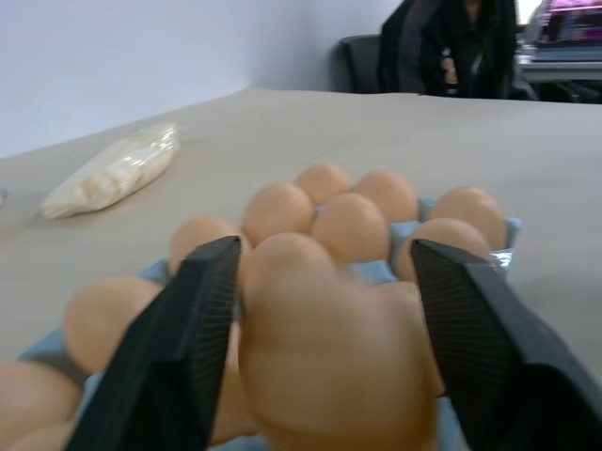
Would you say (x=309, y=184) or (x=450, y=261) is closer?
(x=450, y=261)

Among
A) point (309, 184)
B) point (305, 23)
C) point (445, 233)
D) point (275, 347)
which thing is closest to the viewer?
point (275, 347)

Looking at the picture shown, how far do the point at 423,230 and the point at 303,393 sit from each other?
0.120m

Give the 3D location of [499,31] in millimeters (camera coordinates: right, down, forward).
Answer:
(518, -515, 954)

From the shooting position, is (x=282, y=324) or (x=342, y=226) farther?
(x=342, y=226)

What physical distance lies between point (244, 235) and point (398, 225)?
8.4cm

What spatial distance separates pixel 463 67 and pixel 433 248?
1.125 meters

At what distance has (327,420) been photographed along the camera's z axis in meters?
0.076

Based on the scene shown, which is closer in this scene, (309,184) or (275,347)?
(275,347)

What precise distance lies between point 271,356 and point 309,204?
0.137m

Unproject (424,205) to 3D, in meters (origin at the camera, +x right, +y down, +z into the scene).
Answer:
(0.075, -0.014, 0.225)

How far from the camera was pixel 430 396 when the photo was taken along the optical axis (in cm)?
8.0

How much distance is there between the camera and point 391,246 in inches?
7.53

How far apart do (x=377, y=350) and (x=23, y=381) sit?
0.124 metres

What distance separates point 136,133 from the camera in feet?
1.390

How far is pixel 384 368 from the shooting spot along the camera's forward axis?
8.0 centimetres

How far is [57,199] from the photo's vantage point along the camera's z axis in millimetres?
330

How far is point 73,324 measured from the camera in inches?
5.29

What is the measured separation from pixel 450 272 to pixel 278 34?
36.54 inches

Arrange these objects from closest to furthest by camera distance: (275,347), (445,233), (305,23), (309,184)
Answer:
(275,347) < (445,233) < (309,184) < (305,23)

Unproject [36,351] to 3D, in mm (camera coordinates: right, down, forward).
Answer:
(-106, 50, 147)

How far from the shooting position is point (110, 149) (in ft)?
1.241

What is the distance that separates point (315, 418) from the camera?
76 mm
